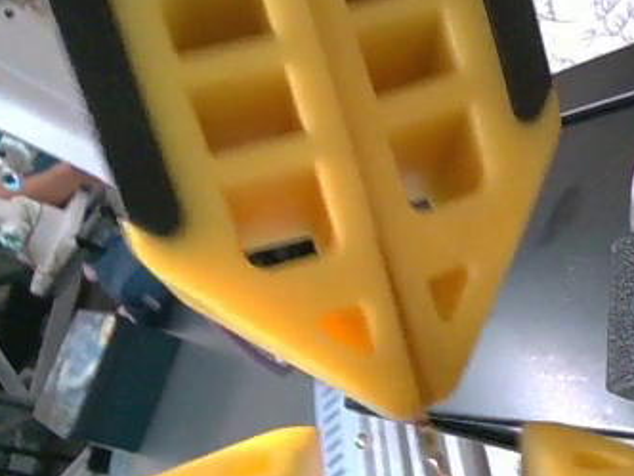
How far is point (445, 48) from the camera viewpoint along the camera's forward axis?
8.3 centimetres

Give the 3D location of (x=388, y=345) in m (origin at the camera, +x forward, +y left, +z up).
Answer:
(0.083, -0.008, -0.012)

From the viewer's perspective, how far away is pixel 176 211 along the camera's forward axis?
79mm

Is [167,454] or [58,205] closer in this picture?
[167,454]

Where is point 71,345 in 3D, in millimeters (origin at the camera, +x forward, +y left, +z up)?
(889, 272, -118)

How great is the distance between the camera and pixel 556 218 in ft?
0.535

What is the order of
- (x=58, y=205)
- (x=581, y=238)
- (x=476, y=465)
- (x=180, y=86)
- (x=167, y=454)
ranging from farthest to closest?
(x=58, y=205), (x=167, y=454), (x=476, y=465), (x=581, y=238), (x=180, y=86)

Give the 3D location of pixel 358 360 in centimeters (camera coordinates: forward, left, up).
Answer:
(8.3, -0.5, -1.3)

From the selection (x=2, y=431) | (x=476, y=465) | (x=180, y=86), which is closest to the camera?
(x=180, y=86)

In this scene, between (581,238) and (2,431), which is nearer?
(581,238)

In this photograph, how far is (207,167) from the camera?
7.8 centimetres

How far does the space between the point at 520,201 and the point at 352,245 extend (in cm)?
2.1

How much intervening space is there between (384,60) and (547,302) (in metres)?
0.091

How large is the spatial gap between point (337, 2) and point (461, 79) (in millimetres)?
16

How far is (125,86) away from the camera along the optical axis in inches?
3.01

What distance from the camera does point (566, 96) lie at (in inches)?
6.74

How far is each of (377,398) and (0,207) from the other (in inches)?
56.97

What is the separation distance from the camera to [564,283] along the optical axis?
154 mm

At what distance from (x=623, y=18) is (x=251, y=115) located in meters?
0.414

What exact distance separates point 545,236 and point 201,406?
0.615m

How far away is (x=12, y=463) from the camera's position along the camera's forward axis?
335.7 cm

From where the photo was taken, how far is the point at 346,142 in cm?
7.9
